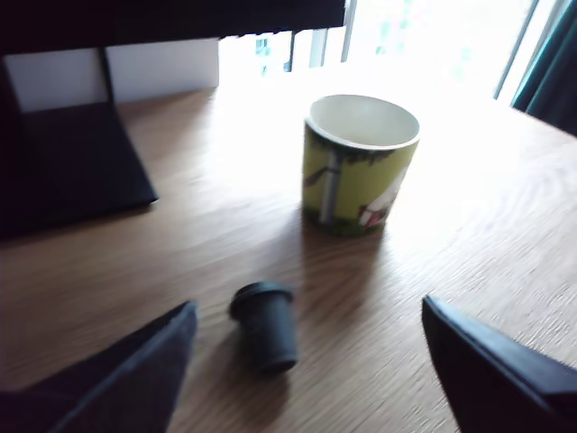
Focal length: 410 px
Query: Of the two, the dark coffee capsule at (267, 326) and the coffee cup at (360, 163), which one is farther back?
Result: coffee cup
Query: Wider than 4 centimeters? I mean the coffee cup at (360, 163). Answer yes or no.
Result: Yes
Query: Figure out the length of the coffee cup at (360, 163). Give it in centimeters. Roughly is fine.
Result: 11
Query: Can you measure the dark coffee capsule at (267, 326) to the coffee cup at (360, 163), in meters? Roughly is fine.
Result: 0.12
